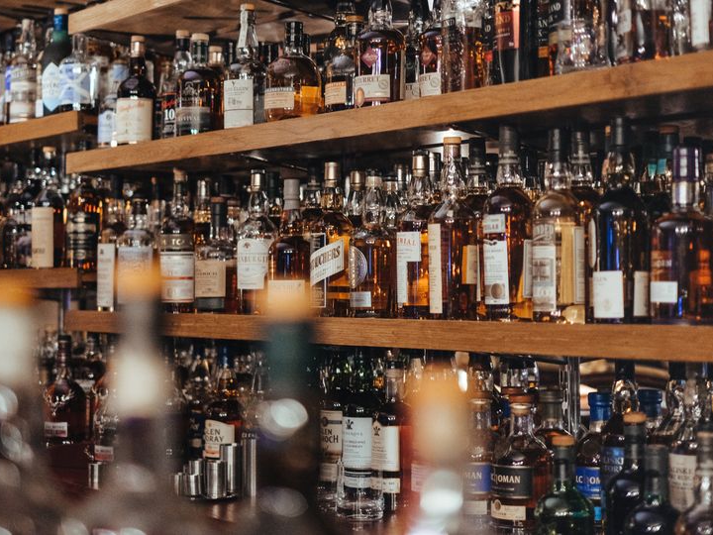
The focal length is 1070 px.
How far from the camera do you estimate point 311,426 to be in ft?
4.01

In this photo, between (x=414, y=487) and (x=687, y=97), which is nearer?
(x=687, y=97)

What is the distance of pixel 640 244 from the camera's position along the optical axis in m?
1.66

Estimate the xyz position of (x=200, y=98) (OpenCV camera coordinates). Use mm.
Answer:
(-352, -382, 2413)

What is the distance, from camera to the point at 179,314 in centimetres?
234

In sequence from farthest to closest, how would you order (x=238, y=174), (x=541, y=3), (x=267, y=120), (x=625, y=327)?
(x=238, y=174) → (x=267, y=120) → (x=541, y=3) → (x=625, y=327)

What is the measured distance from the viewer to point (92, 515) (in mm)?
2368

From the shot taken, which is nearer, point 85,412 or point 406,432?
point 406,432

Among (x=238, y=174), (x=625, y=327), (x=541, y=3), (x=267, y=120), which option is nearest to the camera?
(x=625, y=327)

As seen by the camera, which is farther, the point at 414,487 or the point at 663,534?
the point at 414,487

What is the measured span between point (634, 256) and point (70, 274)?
1583 millimetres

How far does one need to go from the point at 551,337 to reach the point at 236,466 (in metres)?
0.88

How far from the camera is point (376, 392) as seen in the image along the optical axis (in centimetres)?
221

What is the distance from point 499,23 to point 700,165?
17.0 inches

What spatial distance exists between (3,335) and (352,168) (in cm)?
77

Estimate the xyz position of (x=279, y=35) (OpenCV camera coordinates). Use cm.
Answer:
(-19, -59, 269)

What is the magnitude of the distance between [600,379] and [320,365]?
0.63 meters

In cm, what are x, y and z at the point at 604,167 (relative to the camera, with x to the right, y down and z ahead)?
(42, -17, 180)

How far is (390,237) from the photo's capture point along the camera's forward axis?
2.09 meters

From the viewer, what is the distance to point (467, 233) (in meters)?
1.92

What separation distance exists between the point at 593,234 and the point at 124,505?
1015 mm

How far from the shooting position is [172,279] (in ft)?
7.88

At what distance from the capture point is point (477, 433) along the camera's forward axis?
1962mm
